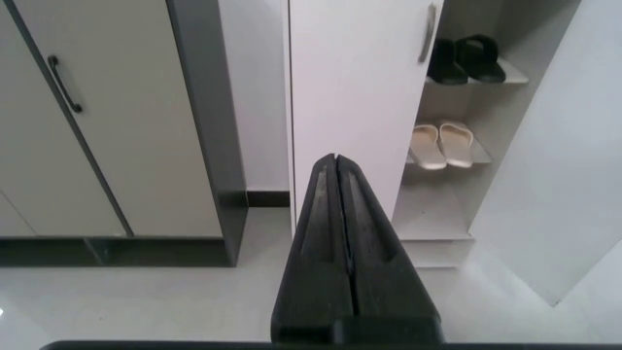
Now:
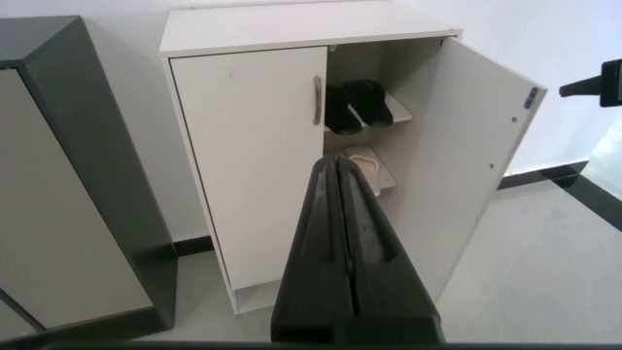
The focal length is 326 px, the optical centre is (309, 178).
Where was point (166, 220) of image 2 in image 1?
[245, 167]
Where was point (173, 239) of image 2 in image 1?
[247, 188]
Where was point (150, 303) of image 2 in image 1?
[220, 234]
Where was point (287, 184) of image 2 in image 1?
[375, 130]
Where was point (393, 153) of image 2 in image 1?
[493, 126]
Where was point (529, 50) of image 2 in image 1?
out of view
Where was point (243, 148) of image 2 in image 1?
[340, 79]
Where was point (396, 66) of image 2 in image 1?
[516, 25]
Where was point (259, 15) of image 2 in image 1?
out of view
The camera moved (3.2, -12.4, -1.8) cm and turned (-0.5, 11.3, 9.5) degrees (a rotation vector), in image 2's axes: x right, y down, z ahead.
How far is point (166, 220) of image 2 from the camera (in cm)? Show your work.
Same point in image 1: (245, 167)
Lens distortion: small
Without the rotation = (245, 167) rotated by (0.5, -11.3, -9.5) degrees = (174, 180)
Parallax in y = 180 - 220 = -40 px
Pixels from centre = 180 - 178 = 2 px
Depth = (focal length * move down - pixels from centre * move ahead) / parallax = (326 * (-12.4) - 2 * (-1.8)) / (-40) = (-4042.4 - (-3.6)) / (-40) = -4038.8 / (-40) = 101.0 cm
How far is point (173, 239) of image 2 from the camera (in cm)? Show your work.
Same point in image 1: (247, 188)
Lens distortion: small
Without the rotation = (247, 188) rotated by (0.5, -11.3, -9.5) degrees = (180, 202)
Parallax in y = 202 - 239 = -37 px
Pixels from centre = 202 - 178 = 24 px
Depth = (focal length * move down - pixels from centre * move ahead) / parallax = (326 * (-12.4) - 24 * (-1.8)) / (-37) = (-4042.4 - (-43.2)) / (-37) = -3999.2 / (-37) = 108.1 cm
